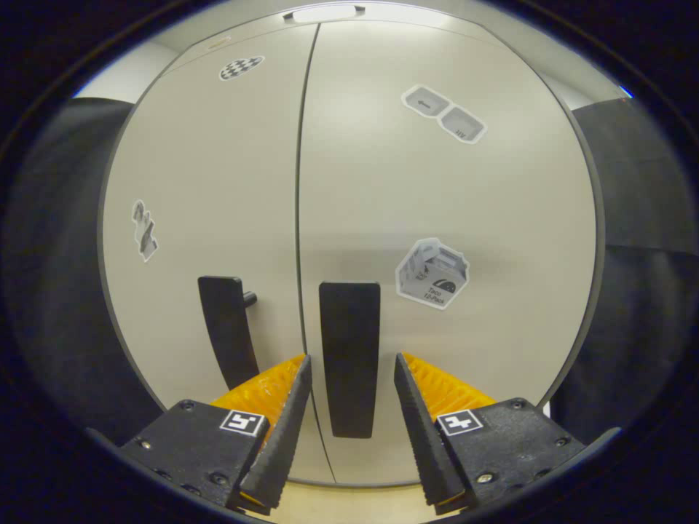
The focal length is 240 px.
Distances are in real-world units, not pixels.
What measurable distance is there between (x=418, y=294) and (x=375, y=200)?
73mm

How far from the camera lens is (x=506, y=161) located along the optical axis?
12.6cm

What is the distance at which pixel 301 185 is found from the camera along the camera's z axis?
0.140m

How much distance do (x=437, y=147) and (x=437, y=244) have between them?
0.075 m

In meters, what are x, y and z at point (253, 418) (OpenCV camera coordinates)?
(-0.034, 0.063, 0.060)

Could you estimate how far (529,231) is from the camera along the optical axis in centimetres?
13.1

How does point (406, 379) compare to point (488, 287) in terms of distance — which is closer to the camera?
point (406, 379)

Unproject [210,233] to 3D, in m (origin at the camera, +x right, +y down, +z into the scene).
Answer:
(-0.101, -0.024, 0.148)

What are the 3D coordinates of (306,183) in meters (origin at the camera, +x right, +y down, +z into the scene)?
(-0.027, -0.057, 0.140)

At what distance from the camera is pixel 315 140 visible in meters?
0.136

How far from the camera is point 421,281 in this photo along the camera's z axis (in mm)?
143

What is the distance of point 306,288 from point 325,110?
143 millimetres

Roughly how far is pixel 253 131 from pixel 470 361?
25.8cm

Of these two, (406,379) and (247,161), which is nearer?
(406,379)

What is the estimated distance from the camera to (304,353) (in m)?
0.155

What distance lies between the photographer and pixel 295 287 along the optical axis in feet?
0.488

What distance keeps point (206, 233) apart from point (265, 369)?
128 mm

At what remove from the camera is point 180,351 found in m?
0.163

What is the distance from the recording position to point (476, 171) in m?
0.130

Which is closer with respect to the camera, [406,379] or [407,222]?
[406,379]

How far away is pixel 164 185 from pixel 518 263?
0.956ft
